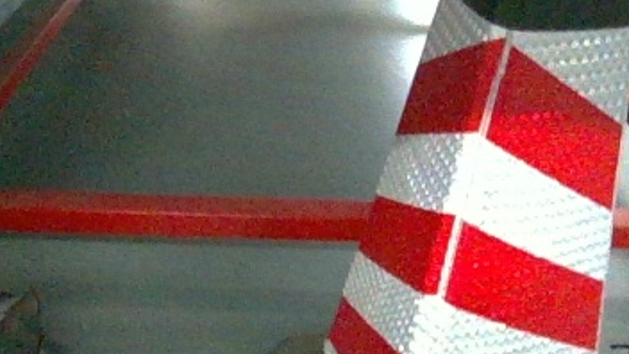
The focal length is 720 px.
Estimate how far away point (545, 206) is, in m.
0.51
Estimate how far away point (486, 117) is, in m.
0.48
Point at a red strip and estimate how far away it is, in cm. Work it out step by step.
Position in the image: (547, 126)
Opposite edges: (538, 169), (581, 96)
Apparent size = sqrt((581 - 538)^2 + (169 - 96)^2) = 85 px
Actual size ≈ 5.6 cm
Distance = focal length * actual size / apparent size = 720 * 5.6 / 85 = 47.4 cm
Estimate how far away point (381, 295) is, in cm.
61.8
